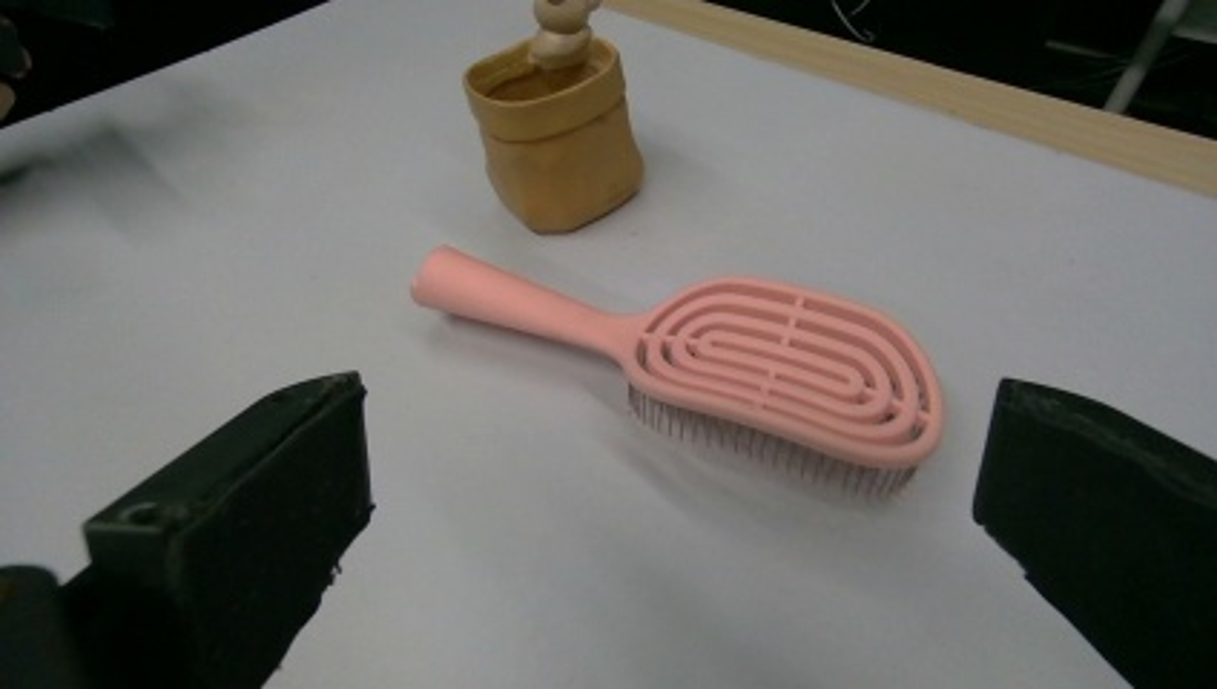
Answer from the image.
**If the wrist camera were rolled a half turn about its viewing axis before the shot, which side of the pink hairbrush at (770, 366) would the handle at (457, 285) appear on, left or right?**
Right

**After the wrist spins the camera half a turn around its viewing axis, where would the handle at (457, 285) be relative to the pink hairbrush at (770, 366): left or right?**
Right

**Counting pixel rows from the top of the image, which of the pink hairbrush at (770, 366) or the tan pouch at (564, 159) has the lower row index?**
The tan pouch

